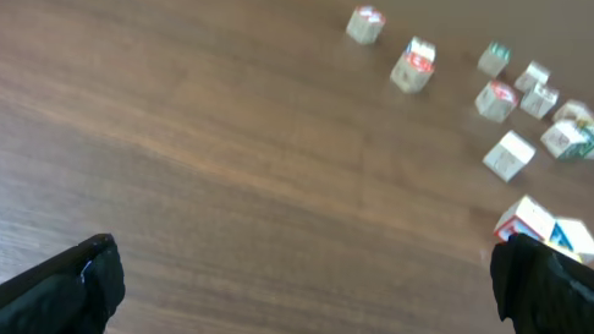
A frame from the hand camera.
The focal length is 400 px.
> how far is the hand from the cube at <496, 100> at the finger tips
Approximately 41.5 cm
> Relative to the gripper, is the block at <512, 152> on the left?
No
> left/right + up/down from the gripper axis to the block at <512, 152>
18.6 cm right; 12.2 cm down
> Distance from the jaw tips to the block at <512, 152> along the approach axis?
Approximately 24.7 cm
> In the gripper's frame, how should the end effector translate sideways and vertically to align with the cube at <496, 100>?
20.7 cm right; 11.2 cm down
